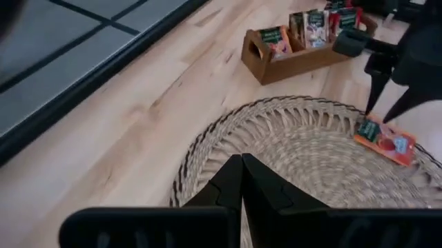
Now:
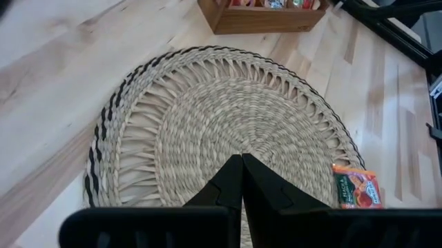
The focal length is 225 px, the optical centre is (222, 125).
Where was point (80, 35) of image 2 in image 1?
[149, 117]
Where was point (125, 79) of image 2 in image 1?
[188, 150]
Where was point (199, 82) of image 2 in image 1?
[255, 139]
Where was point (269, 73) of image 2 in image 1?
[325, 113]
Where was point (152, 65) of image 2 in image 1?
[209, 132]
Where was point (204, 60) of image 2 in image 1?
[256, 116]
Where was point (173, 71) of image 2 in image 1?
[229, 133]
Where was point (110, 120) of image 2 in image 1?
[181, 191]
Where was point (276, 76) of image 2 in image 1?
[333, 115]
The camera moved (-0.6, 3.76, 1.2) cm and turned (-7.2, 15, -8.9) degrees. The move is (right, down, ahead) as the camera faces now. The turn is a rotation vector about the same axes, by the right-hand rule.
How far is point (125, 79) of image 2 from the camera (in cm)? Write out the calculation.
Same point in image 1: (188, 150)
Lens distortion: small
Corrected for the turn = (188, 150) rotated by (7.2, -15, 8.9) degrees = (123, 112)
Parallax in y = 112 - 79 = 33 px
Pixels from centre = 112 - 125 = -13 px
Depth = (focal length * move down - pixels from centre * move ahead) / parallax = (225 * 3.76 - (-13) * 1.2) / 33 = (846 - (-15.6)) / 33 = 861.6 / 33 = 26.1 cm
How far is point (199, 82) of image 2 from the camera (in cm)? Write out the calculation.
Same point in image 1: (255, 139)
Lens distortion: small
Corrected for the turn = (255, 139) rotated by (7.2, -15, 8.9) degrees = (196, 111)
Parallax in y = 111 - 82 = 29 px
Pixels from centre = 111 - 125 = -14 px
Depth = (focal length * move down - pixels from centre * move ahead) / parallax = (225 * 3.76 - (-14) * 1.2) / 29 = (846 - (-16.8)) / 29 = 862.8 / 29 = 29.8 cm
